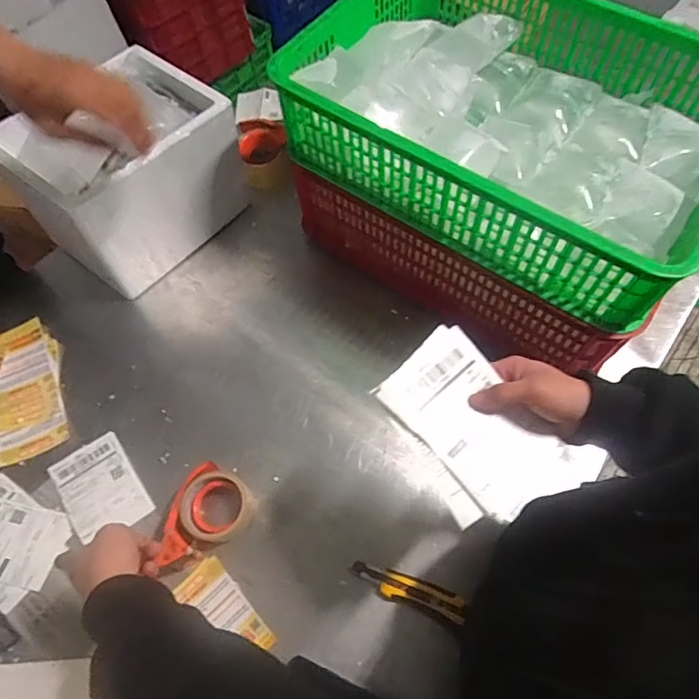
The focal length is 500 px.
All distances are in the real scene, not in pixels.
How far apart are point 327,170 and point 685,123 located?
1.718ft

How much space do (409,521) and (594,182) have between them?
0.54m

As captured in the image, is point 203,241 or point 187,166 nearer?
point 187,166

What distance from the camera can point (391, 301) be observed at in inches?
35.01

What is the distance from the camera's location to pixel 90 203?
0.73 m

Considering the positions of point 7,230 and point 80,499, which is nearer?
point 80,499

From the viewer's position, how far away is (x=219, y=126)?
806 mm

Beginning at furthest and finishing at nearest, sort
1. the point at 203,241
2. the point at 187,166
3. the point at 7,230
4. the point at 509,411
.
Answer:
the point at 7,230
the point at 203,241
the point at 187,166
the point at 509,411

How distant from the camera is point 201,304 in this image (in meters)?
0.89

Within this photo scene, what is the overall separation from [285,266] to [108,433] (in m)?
0.41

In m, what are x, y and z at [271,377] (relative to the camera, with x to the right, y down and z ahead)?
(-0.127, 0.046, 0.819)

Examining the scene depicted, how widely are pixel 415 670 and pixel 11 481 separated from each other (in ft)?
2.05

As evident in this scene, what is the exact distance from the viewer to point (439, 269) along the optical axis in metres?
0.77

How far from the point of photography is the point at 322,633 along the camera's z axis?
64.4 centimetres

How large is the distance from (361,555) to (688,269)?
53.3 centimetres

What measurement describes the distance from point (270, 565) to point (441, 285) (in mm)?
488

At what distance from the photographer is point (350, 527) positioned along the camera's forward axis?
706 millimetres

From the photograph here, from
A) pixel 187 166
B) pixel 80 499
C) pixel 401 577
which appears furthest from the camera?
pixel 187 166

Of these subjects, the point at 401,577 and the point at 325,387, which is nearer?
the point at 401,577

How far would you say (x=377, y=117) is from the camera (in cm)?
73.1

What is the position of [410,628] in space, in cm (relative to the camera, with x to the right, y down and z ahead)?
(7.9, 36.3, 63.4)

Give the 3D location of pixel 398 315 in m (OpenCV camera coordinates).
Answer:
(0.087, -0.059, 0.879)

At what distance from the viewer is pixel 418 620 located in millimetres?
637
